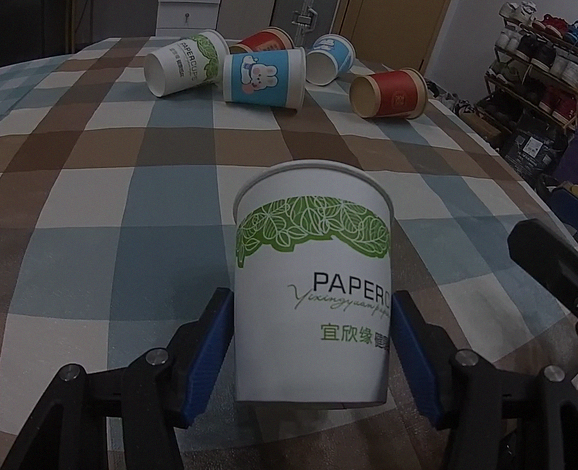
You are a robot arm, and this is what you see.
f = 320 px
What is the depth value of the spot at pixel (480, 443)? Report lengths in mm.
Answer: 45 millimetres
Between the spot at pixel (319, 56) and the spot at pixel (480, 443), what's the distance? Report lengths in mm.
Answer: 455 millimetres
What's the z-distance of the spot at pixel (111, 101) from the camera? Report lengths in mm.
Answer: 289 millimetres
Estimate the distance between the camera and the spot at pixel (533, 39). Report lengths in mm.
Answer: 1106 millimetres
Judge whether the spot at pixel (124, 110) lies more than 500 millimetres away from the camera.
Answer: No
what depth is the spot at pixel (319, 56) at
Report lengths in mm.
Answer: 392 millimetres
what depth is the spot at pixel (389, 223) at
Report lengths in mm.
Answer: 127 millimetres
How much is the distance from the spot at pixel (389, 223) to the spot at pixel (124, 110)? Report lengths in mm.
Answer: 289 millimetres
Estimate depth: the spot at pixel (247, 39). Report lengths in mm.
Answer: 359 millimetres
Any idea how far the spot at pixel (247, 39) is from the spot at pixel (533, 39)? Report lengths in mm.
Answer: 1801 millimetres
